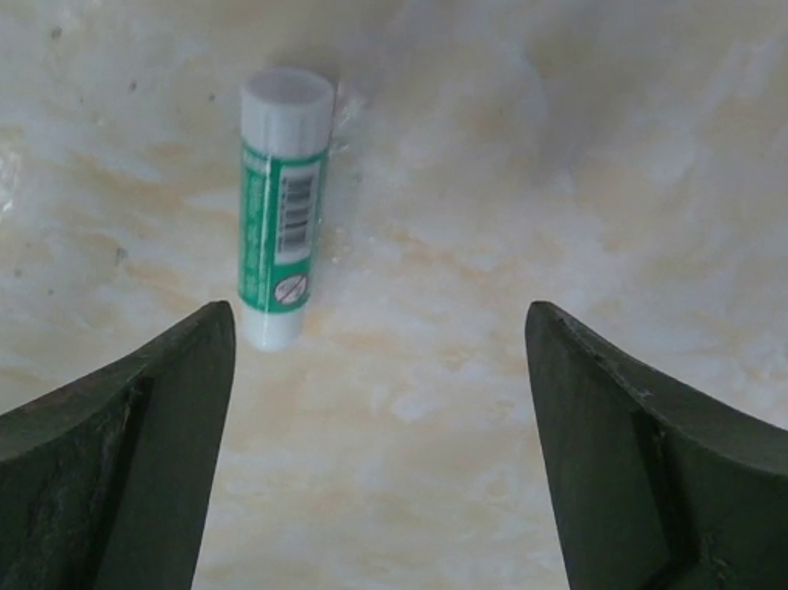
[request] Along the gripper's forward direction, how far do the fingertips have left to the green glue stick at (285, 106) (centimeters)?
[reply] 2.8 cm
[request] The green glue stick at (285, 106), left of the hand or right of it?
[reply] left
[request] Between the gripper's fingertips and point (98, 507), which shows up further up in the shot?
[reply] the gripper's fingertips
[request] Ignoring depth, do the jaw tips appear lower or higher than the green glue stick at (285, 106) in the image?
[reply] lower
